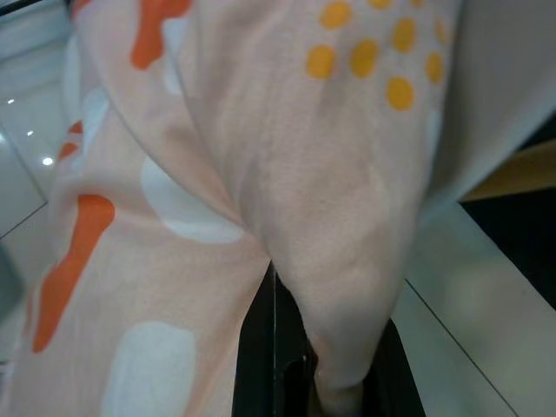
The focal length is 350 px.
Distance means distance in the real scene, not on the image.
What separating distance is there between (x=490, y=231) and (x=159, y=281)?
3.045 feet

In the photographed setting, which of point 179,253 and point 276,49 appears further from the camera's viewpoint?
point 179,253

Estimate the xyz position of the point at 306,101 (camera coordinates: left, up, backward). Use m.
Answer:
(-0.005, 0.019, -0.064)

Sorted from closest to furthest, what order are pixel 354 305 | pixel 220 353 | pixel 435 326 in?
pixel 354 305, pixel 220 353, pixel 435 326

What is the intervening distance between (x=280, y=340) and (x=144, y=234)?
0.265 ft

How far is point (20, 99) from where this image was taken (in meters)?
0.902

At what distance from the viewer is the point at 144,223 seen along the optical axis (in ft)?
0.429

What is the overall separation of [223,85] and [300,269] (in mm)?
40

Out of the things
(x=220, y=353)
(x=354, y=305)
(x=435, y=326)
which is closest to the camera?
(x=354, y=305)

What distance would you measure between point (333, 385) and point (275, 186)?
0.125ft

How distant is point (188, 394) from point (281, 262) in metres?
0.063

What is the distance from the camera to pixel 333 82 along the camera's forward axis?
6.4 centimetres

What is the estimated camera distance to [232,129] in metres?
0.070

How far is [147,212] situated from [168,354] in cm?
5.1

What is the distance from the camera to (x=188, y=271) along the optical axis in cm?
11.3

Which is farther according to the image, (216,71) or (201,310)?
(201,310)

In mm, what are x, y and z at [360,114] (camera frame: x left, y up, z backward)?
(-15, 16, -65)

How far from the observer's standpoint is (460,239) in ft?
2.819

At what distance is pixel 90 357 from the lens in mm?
120

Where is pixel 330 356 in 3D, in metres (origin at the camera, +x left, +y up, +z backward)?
(-0.009, -0.027, -0.063)

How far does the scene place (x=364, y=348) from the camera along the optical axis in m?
0.063

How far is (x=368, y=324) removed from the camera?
62 mm

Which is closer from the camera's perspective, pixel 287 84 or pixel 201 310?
pixel 287 84
